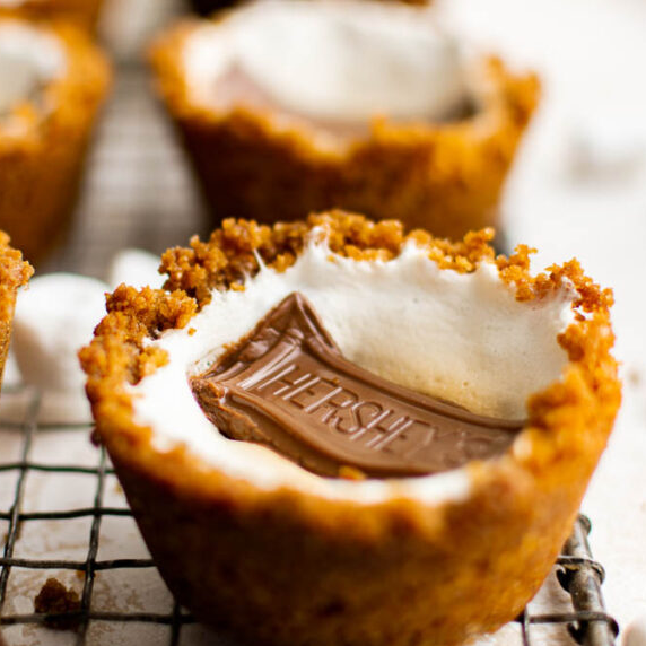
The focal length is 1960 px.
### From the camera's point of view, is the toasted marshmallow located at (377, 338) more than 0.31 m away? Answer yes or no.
no

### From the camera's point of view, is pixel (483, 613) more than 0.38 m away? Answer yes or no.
no

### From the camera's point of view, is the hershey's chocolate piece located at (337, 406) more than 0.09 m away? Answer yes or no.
yes

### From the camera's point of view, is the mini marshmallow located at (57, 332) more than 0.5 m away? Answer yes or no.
no

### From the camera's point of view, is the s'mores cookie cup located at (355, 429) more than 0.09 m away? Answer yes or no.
yes

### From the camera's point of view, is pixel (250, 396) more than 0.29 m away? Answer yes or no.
no

